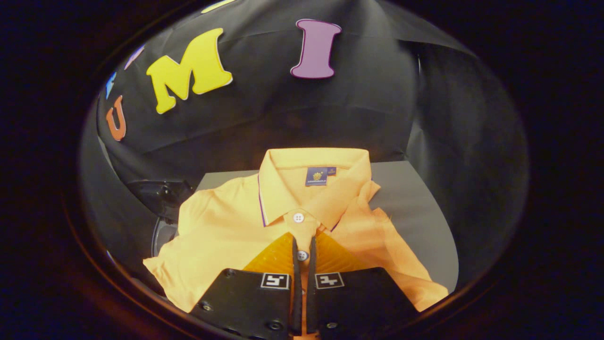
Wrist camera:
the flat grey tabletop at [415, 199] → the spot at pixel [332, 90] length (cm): 46.3
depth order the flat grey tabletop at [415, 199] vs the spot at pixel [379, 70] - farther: spot at pixel [379, 70]
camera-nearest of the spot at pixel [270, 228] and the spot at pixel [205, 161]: spot at pixel [270, 228]
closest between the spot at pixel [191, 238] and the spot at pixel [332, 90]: spot at pixel [191, 238]
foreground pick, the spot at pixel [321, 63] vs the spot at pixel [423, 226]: spot at pixel [423, 226]
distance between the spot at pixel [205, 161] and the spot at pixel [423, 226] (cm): 76.6
